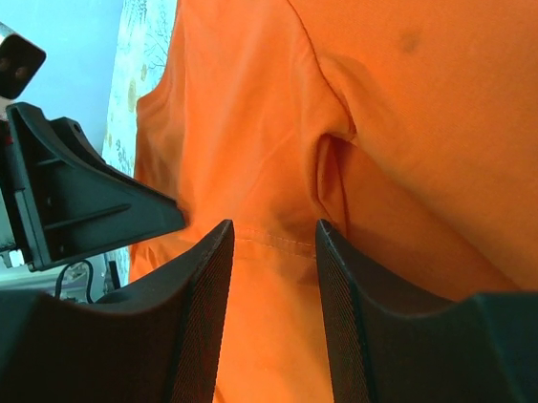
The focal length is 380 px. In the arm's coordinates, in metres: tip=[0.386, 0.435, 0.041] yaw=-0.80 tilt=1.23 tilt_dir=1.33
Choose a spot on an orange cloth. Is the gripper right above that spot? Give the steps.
Orange cloth: pixel (386, 93)
Where the gripper would land: (311, 225)
Error right in the picture ~ 0.047 m
Error up in the picture ~ 0.045 m
Picture right, in the arm's axes = (cos(yaw), sin(yaw)) = (cos(-0.80), sin(-0.80)) = (0.697, -0.717)
Picture up, in the arm's axes = (-sin(yaw), cos(yaw)) = (0.717, 0.697)
Move = error right * picture right + error up * picture up = 0.047 * (0.697, -0.717) + 0.045 * (0.717, 0.697) = (0.065, -0.002) m
Target = tip + move = (0.386, 0.435) + (0.065, -0.002) = (0.451, 0.433) m
Distance to move = sqrt(0.065**2 + (-0.002)**2) = 0.065 m
Lined up (within 0.02 m)? 0.065 >= 0.02, so no
